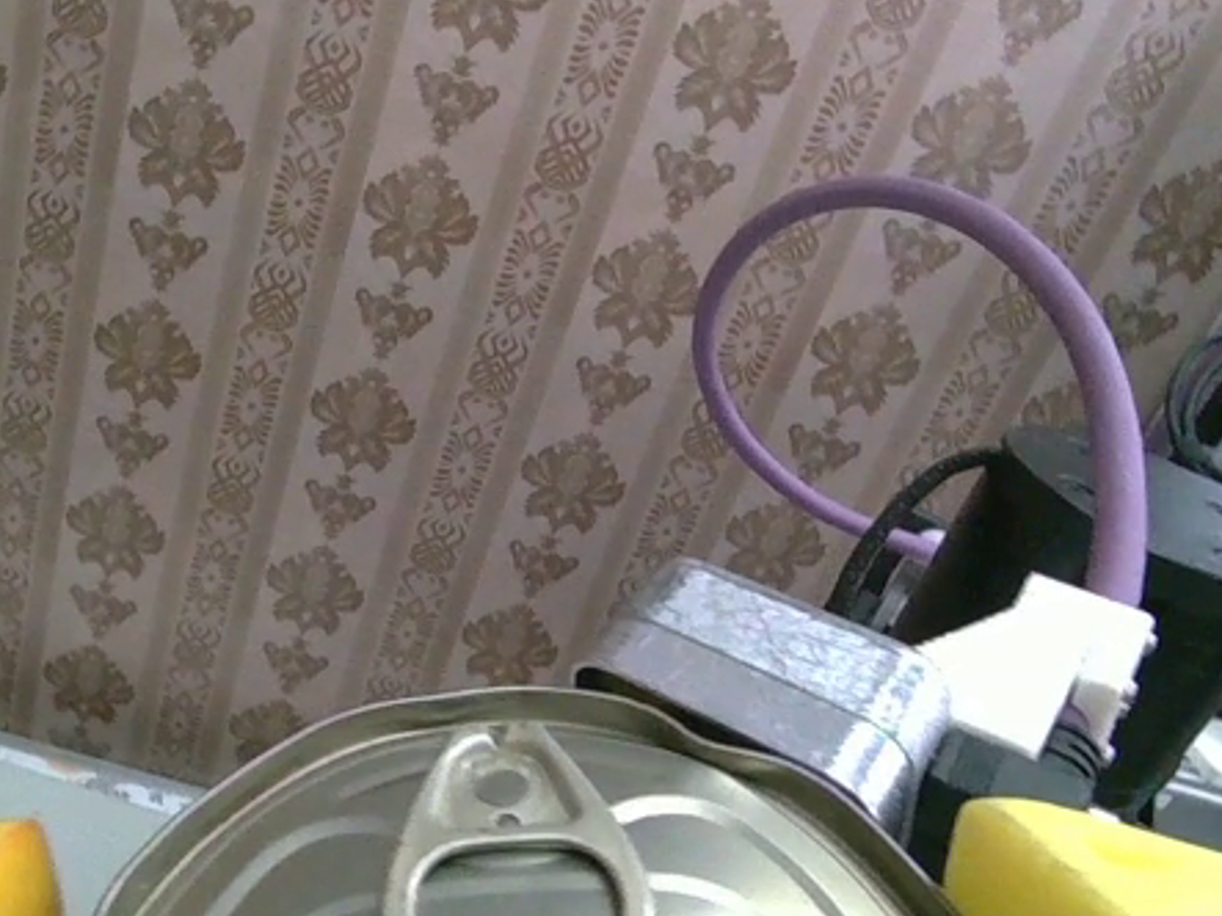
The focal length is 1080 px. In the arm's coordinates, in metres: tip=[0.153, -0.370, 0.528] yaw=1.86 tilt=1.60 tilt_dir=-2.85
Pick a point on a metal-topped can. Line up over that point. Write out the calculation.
Metal-topped can: at (481, 909)
Spot straight below the gripper: (501, 864)
Offset right in the picture ≈ -0.003 m
Offset up in the picture ≈ -0.005 m
Picture right, in the arm's axes = (cos(yaw), sin(yaw)) = (cos(1.86), sin(1.86)) = (-0.285, 0.958)
Picture up, in the arm's axes = (-sin(yaw), cos(yaw)) = (-0.958, -0.285)
Move = offset right × picture right + offset up × picture up = -0.003 × (-0.285, 0.958) + (-0.005) × (-0.958, -0.285) = (0.006, -0.001) m
New position = tip + move = (0.153, -0.370) + (0.006, -0.001) = (0.159, -0.371) m
Distance to move = √(0.006² + (-0.001)²) = 0.006 m
Already lined up (within 0.02 m)? 0.006 < 0.02, so yes
